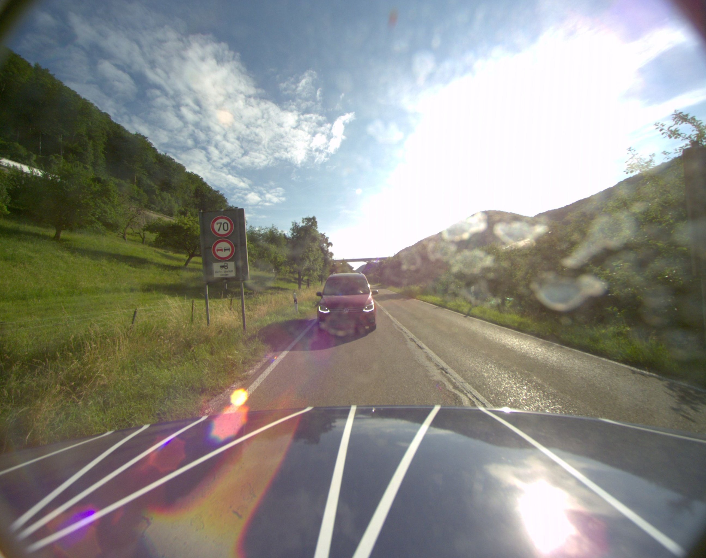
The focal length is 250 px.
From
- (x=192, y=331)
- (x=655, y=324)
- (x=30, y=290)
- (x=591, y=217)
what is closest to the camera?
(x=655, y=324)

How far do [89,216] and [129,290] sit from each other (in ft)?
44.8

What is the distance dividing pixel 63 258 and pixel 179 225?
32.4ft

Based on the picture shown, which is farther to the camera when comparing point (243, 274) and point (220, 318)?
point (220, 318)

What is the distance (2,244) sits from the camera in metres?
16.7

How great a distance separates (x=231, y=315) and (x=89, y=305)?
7.78 m

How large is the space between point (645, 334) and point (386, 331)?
5.85 m

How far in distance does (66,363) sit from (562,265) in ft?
43.5

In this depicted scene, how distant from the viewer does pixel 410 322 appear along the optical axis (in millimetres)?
9162

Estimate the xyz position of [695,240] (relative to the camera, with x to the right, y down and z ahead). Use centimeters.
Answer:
(523, -62, 380)

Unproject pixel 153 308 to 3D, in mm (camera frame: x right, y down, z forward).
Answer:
(-10896, 1428, 13448)

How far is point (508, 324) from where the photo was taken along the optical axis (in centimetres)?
781

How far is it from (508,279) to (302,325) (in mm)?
13046

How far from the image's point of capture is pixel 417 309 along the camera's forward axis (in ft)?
41.0

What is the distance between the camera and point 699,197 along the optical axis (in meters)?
3.78

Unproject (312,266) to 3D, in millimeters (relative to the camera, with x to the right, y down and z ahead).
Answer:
(-4764, -1671, 27808)

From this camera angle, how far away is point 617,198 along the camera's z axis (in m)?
6.76

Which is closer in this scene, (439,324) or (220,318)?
(439,324)

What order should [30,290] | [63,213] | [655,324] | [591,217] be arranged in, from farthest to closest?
[63,213] → [30,290] → [591,217] → [655,324]

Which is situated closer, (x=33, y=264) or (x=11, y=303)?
(x=11, y=303)

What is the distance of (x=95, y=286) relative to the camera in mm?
13919

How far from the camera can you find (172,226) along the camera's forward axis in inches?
1034

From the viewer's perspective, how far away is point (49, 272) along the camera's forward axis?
1465 cm
